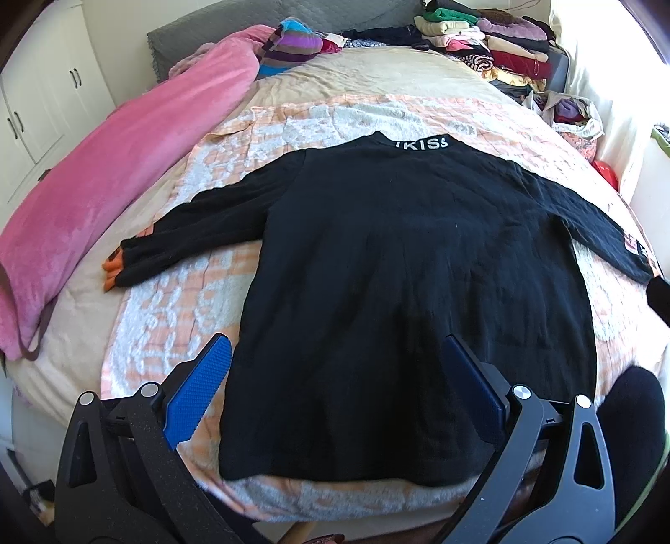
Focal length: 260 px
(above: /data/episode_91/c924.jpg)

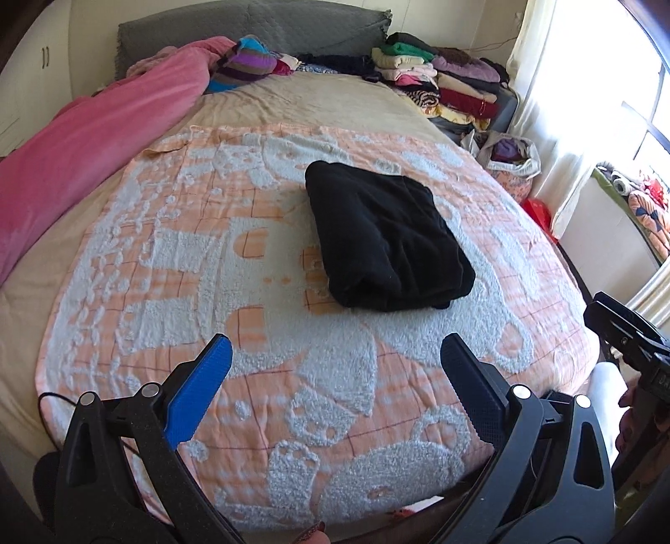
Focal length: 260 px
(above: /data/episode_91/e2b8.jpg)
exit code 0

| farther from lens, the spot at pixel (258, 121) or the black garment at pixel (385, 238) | The spot at pixel (258, 121). |
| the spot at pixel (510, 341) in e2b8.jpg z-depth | 291 millimeters. |
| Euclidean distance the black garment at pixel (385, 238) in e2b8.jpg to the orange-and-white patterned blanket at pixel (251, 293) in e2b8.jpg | 165 millimeters. |
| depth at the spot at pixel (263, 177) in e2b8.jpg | 433 millimeters. |
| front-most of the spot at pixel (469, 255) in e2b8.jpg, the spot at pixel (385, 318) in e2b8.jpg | The spot at pixel (385, 318) in e2b8.jpg. |
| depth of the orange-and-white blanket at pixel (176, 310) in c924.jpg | 259 millimeters. |
